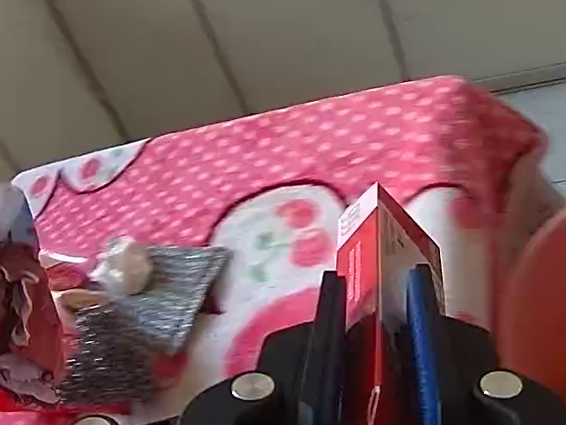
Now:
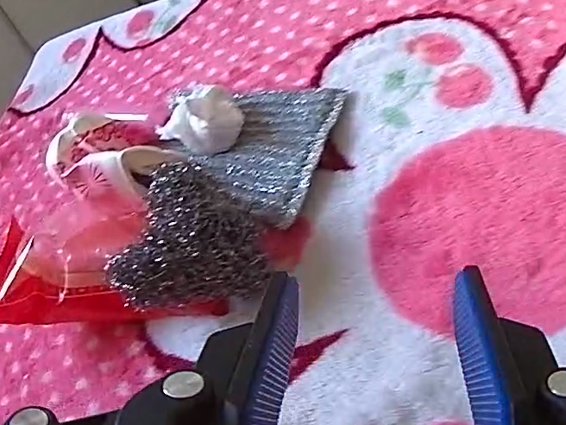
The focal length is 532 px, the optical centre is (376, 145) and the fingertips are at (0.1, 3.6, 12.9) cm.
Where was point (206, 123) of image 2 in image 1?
[122, 273]
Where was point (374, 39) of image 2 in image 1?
[256, 202]
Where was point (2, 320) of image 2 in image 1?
out of view
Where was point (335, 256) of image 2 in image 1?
[203, 378]
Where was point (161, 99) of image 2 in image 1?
[100, 243]
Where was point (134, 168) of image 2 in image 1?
[69, 303]
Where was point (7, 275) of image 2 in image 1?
out of view
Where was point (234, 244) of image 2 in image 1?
[129, 367]
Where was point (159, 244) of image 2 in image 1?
[78, 364]
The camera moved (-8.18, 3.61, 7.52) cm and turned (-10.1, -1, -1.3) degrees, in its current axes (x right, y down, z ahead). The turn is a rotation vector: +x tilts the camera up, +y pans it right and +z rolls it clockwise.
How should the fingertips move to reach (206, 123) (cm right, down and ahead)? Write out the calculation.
Same point in image 1: (122, 273)
Lens distortion: too large to triangulate
Estimated depth ≈ 26.4 cm
Right of the camera ≈ -8.8 cm
Down from the camera ≈ -1.1 cm
Offset = (right, down, depth) − fingertips = (-8.8, -1.1, 26.4) − (0.1, 3.6, 12.9) = (-8.9, -4.7, 13.5) cm
Would the fingertips close on that exact spot? no
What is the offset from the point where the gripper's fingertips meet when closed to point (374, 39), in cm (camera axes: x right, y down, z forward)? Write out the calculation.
Same point in image 1: (256, 202)
Lens distortion: small
With the camera's turn undone = (256, 202) rotated by (10.1, 1, 1.3) degrees = (266, 105)
Shift in x = 266 − 374 = -108 px
Pixels from centre = 266 − 376 = -110 px
Depth = (focal length × move right − pixels from centre × move ahead) ÷ shift = (532 × (-8.18) − (-110) × 7.52) ÷ (-108) = (-4351.76 − (-827.2)) ÷ (-108) = -3524.56 ÷ (-108) = 32.6 cm
Right of the camera = (x − centre x) × depth ÷ focal length = (374 − 376) × 32.6 ÷ 532 = -0.1 cm
Down from the camera = (y − centre y) × depth ÷ focal length = (39 − 145) × 32.6 ÷ 532 = -6.5 cm
Offset = (right, down, depth) − fingertips = (-0.1, -6.5, 32.6) − (0.1, 3.6, 12.9) = (-0.2, -10.1, 19.7) cm
Would the fingertips close on that exact spot? no
